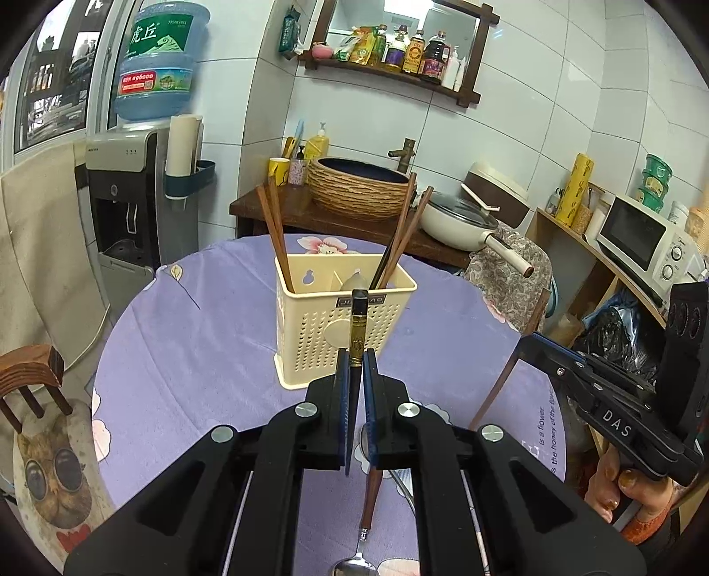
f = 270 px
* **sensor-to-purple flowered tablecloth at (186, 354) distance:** 0.310 meters
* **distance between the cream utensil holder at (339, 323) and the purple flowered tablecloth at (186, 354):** 0.222 meters
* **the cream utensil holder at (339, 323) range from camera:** 0.273 meters
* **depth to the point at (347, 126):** 1.029 meters
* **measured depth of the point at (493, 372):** 0.403 meters
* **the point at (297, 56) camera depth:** 0.819 meters
